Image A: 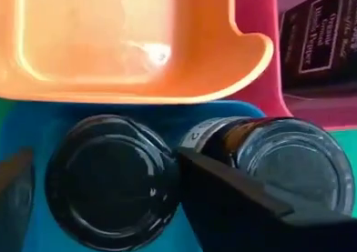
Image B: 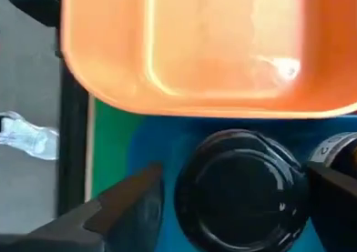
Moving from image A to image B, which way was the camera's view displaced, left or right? left
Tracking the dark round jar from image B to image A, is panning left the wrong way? no
